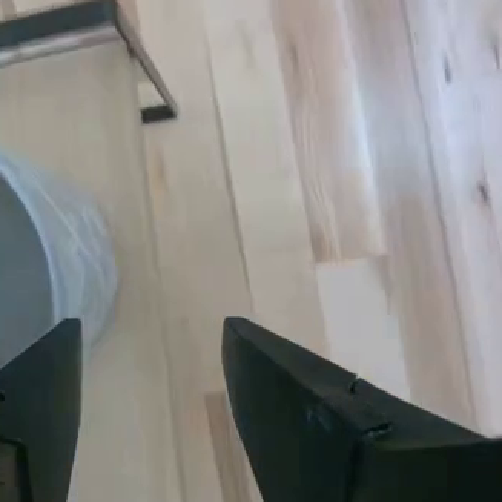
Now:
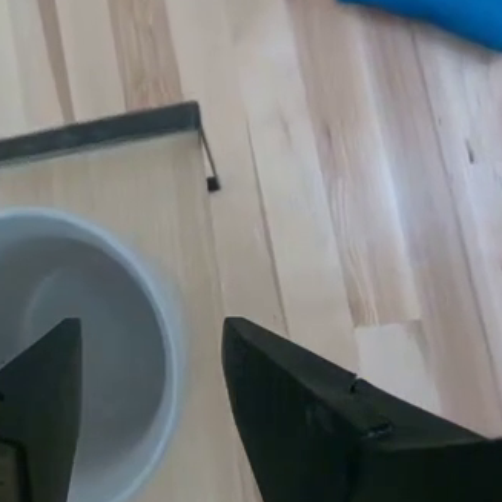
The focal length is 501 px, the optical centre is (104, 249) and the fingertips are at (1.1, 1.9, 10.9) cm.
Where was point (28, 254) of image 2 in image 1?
out of view
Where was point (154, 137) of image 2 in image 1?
[76, 46]
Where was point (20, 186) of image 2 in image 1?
out of view
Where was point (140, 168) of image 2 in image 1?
[63, 84]
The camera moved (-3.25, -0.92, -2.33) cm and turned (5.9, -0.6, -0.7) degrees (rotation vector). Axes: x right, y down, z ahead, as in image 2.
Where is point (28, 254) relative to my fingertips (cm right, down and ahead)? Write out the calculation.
Match in image 1: out of view, so can't triangulate
Depth by eye ≈ 20.5 cm
Right of the camera = (x - centre x) · depth / focal length = (28 - 104) · 20.5 / 501 = -3.1 cm
Down from the camera = (y - centre y) · depth / focal length = (254 - 249) · 20.5 / 501 = 0.2 cm
Offset = (right, down, depth) - fingertips = (-3.1, 0.2, 20.5) - (1.1, 1.9, 10.9) = (-4.2, -1.7, 9.6) cm
Would the fingertips close on that exact spot? no
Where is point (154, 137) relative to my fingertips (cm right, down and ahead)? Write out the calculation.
Match in image 1: (76, 46)
Lens distortion: small
With the camera's turn undone = (76, 46) rotated by (-5.9, 0.6, 0.7) degrees = (84, 104)
Shift in x = 84 - 154 = -70 px
Pixels from centre = 84 - 104 = -20 px
Depth = (focal length · move right - pixels from centre · move ahead) / shift = (501 · (-3.25) - (-20) · (-2.33)) / (-70) = (-1628.25 - 46.6) / (-70) = -1674.85 / (-70) = 23.9 cm
Right of the camera = (x - centre x) · depth / focal length = (154 - 104) · 23.9 / 501 = 2.4 cm
Down from the camera = (y - centre y) · depth / focal length = (137 - 249) · 23.9 / 501 = -5.3 cm
Offset = (right, down, depth) - fingertips = (2.4, -5.3, 23.9) - (1.1, 1.9, 10.9) = (1.3, -7.2, 13.0) cm
Would the fingertips close on that exact spot? no
